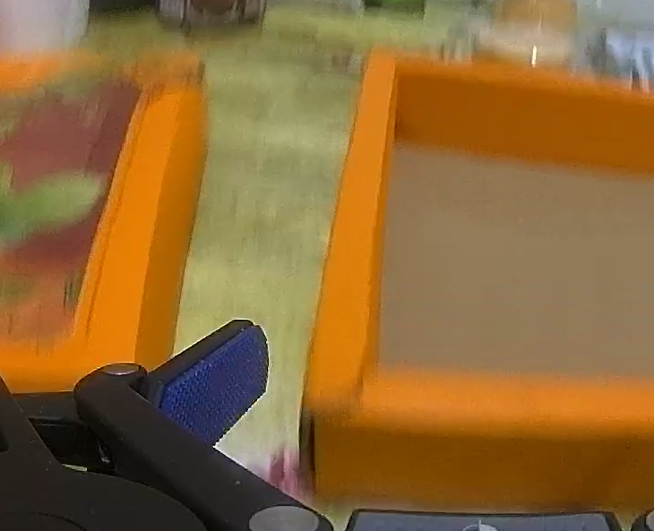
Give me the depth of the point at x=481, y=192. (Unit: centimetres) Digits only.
35.1

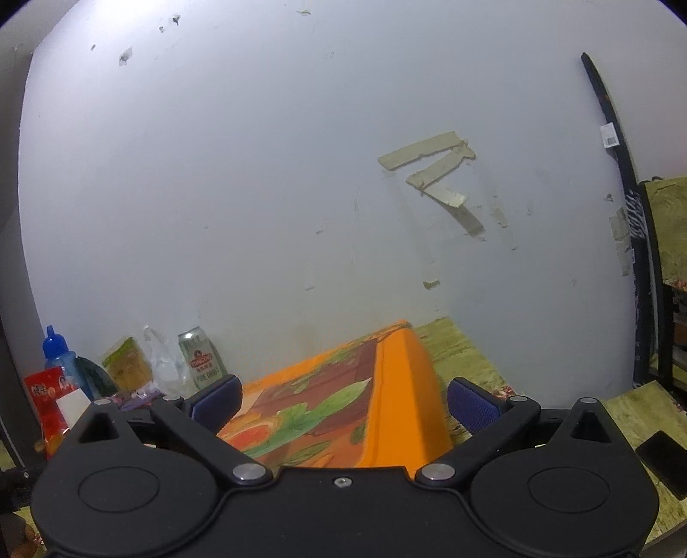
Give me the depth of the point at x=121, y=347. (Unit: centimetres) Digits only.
67.8

